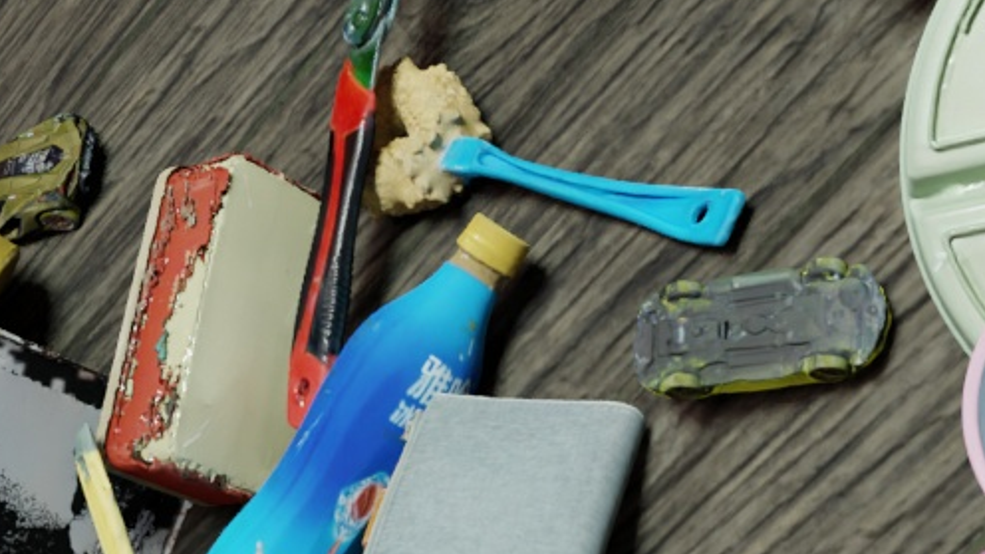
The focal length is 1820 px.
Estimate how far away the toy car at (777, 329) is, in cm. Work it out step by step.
Endpoints: (632, 347), (890, 311)
True size ≈ 10.4 cm
Size in pixels = √((890 − 632)² + (347 − 311)²) = 260 px
Depth = focal length × true size ÷ size in pixels = 1820 × 10.4 ÷ 260 = 72.8 cm
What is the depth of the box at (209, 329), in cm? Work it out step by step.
Endpoints: (240, 154), (186, 499)
True size ≈ 17.6 cm
Size in pixels = √((240 − 186)² + (499 − 154)²) = 349 px
Depth = focal length × true size ÷ size in pixels = 1820 × 17.6 ÷ 349 = 91.8 cm
